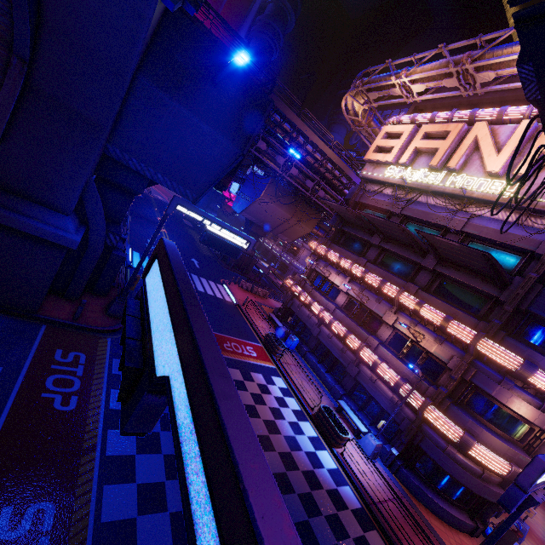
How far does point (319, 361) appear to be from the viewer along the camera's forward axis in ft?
76.7

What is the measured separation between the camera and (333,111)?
222 feet

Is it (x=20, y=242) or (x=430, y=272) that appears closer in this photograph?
(x=20, y=242)

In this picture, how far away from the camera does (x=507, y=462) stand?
44.4 ft

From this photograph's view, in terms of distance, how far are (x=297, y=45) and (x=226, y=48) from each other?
65536mm

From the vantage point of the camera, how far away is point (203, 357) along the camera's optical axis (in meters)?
2.45

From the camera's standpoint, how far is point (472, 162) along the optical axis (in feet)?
59.2

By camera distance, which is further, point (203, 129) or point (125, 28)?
point (203, 129)

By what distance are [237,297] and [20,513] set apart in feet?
76.0

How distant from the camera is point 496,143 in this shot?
1727cm

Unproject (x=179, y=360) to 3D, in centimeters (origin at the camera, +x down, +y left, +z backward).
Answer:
(91, 96, -282)

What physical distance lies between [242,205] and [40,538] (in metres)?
35.8

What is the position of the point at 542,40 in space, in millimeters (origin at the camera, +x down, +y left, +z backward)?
(-5562, -6460, -6531)

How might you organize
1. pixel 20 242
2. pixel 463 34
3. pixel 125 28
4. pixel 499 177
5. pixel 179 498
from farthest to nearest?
pixel 463 34 → pixel 499 177 → pixel 20 242 → pixel 179 498 → pixel 125 28

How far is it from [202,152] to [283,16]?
60230mm

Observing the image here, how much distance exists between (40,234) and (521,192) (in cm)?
2357

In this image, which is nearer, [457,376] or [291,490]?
[291,490]

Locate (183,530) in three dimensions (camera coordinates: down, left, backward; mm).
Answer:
(7459, 2577, -7891)

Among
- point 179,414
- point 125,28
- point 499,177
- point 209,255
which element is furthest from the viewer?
point 209,255

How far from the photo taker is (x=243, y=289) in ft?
110

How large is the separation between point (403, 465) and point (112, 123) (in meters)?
22.7

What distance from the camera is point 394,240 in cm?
2131

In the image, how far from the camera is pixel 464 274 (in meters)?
16.9
